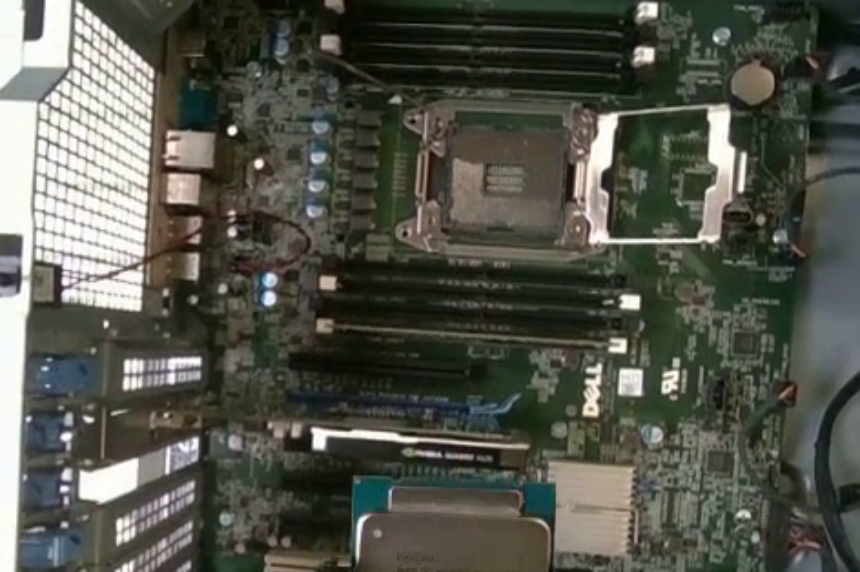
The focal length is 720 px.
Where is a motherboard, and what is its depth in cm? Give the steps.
Position in the image: (494, 248)
Edge pixels: (175, 303), (791, 317)
Size in the image = √((791 − 175)² + (317 − 303)²) = 616 px
True size ≈ 30.3 cm
Distance from the camera = focal length × true size ÷ size in the image = 720 × 30.3 ÷ 616 = 35.4 cm
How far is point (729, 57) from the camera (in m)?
0.34
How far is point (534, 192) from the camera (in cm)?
35.0
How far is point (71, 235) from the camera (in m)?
0.27
